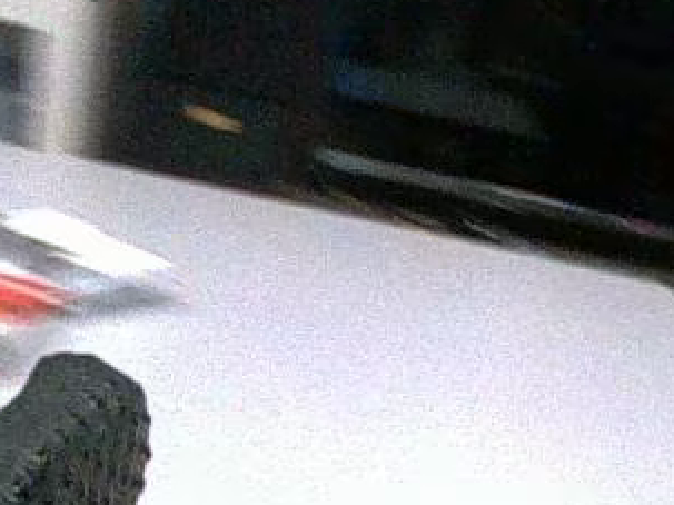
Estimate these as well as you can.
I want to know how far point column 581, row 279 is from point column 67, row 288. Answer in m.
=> The distance is about 0.571m.
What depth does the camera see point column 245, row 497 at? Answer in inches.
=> I'd estimate 16.7in.
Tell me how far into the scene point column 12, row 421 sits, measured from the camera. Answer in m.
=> 0.077m from the camera.
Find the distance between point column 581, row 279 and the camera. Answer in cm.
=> The camera is 96.3cm from point column 581, row 279.
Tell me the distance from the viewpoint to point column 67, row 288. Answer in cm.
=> Roughly 59.9cm from the viewpoint.
